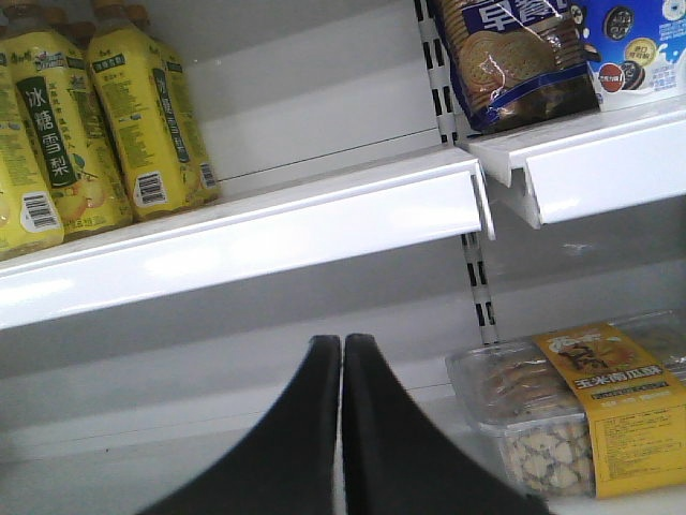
Question: closer one? the point at 582,24 / the point at 512,27
Answer: point at 582,24

Question: i need the depth for the point at 138,220
Answer in meters. Round it.
Answer: 0.51

Question: Which lies at a shorter distance from the camera: the point at 240,157 or the point at 442,488?
Answer: point at 442,488

Question: Would you say the point at 616,165 is behind the point at 625,106, depth-wise, from the camera's view?
Answer: No.

